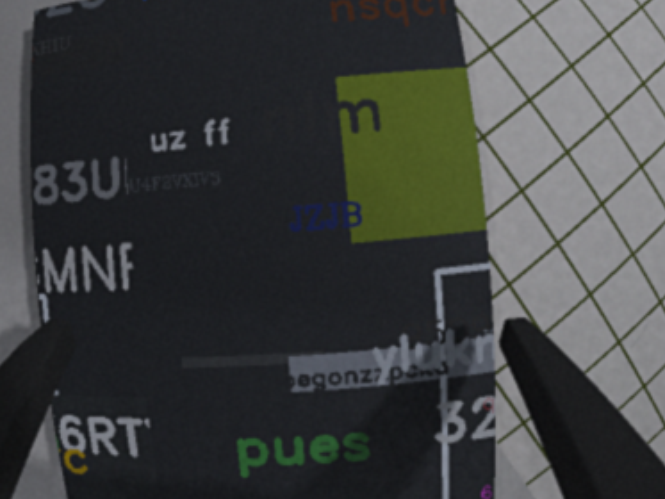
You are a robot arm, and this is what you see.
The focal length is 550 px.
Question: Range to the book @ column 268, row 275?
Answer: approximately 145 millimetres

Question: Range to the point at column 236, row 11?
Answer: approximately 143 millimetres

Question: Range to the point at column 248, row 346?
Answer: approximately 146 millimetres

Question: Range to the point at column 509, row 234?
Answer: approximately 160 millimetres

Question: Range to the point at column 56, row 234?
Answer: approximately 145 millimetres

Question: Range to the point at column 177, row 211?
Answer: approximately 145 millimetres

